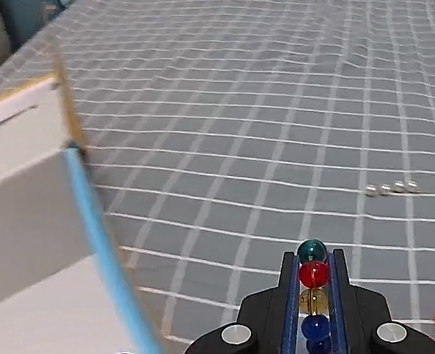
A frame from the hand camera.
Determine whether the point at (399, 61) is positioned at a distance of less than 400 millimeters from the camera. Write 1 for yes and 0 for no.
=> 0
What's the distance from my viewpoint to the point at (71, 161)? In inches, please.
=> It's roughly 10.1 inches from the lens.
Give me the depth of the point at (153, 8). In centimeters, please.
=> Roughly 86.7 centimeters from the viewpoint.
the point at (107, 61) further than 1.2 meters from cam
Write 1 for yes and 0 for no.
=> 0
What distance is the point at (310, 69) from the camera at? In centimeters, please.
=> 57.2 centimeters or so.
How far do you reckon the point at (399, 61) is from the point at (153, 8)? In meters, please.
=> 0.616 meters
